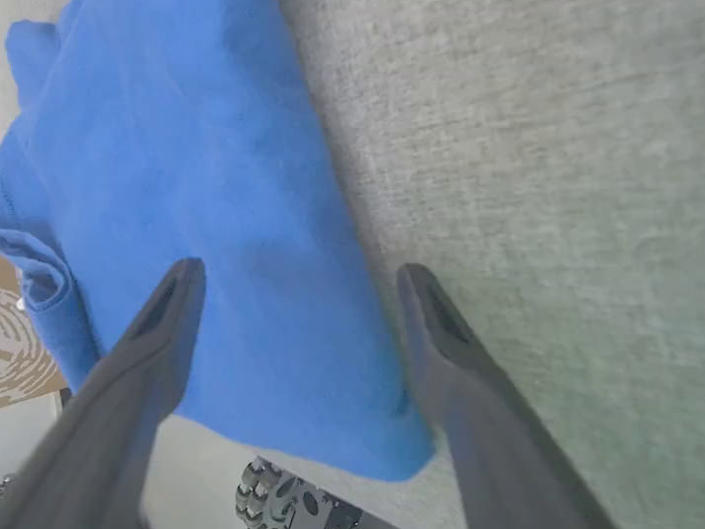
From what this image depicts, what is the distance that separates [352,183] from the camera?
4.77 inches

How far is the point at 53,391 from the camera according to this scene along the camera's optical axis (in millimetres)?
1492

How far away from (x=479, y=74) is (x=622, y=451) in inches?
2.92

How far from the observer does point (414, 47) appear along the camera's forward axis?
99 millimetres

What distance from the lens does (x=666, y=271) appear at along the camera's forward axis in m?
0.083

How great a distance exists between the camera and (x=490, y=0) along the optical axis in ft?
0.280

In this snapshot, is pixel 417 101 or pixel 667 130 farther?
pixel 417 101

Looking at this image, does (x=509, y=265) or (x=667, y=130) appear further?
(x=509, y=265)

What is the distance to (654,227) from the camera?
82 mm

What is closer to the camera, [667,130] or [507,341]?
[667,130]

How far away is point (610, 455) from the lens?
10.0 centimetres

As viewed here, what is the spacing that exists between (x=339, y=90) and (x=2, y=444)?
1.875m

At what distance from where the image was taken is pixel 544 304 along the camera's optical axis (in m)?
0.098

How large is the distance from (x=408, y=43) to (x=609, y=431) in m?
0.084

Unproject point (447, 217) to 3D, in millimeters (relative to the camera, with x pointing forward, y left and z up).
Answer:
(105, -19, 10)

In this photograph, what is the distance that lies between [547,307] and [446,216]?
2.6 centimetres

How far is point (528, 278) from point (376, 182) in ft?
0.128

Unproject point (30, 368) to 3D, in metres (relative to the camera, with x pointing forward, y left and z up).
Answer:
(1.444, 1.025, -0.337)

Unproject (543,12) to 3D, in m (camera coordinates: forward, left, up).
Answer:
(0.080, -0.031, 0.041)

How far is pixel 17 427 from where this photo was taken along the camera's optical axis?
150.4cm

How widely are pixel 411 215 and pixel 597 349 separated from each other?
43 mm
